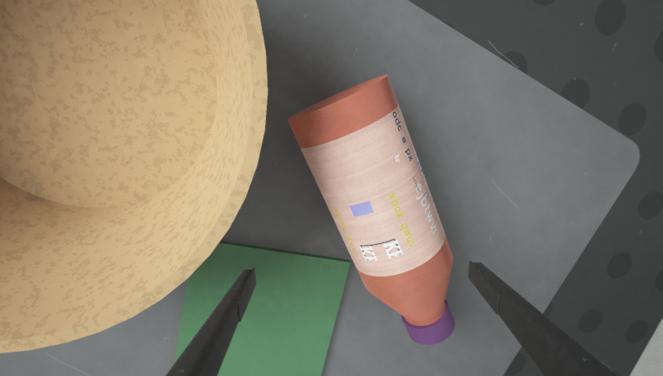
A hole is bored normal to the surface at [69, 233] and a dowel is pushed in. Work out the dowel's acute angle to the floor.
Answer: around 18 deg
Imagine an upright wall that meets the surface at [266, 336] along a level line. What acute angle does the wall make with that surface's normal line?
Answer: around 0 deg
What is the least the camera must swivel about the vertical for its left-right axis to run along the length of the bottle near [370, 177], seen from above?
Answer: around 66 deg
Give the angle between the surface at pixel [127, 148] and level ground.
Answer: around 0 deg
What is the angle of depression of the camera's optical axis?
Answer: around 73 deg
